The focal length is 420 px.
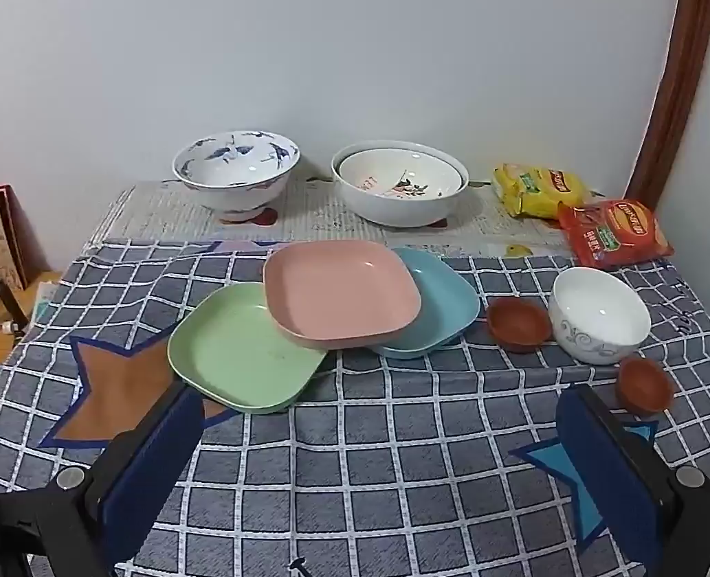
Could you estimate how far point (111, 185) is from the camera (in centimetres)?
64.9

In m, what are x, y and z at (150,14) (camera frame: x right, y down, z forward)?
(-0.315, -0.402, 0.481)

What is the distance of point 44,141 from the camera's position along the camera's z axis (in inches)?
22.62

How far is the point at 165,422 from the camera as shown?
0.089m

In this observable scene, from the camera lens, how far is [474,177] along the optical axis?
2.335 ft

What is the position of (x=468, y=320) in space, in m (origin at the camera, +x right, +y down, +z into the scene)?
(0.116, 0.034, 0.425)

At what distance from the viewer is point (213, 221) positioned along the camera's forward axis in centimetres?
56.9

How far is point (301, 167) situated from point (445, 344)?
1.350 ft

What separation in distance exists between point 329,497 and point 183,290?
0.270 metres

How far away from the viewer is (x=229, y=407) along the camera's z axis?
34.9cm

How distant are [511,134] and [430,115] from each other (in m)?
0.152

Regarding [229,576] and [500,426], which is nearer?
[229,576]

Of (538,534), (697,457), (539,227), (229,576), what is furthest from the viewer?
(539,227)

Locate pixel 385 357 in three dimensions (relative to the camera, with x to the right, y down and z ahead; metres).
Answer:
(0.029, 0.066, 0.402)

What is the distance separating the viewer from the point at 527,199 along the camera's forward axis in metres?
0.593

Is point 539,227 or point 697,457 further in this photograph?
point 539,227

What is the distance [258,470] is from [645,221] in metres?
0.616

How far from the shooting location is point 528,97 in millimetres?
619

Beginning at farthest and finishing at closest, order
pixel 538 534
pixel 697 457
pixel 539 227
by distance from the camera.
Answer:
1. pixel 539 227
2. pixel 697 457
3. pixel 538 534

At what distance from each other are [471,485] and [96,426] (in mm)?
325

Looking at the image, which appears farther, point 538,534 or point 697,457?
point 697,457

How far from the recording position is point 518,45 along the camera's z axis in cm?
56.1

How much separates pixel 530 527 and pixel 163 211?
60.5 centimetres
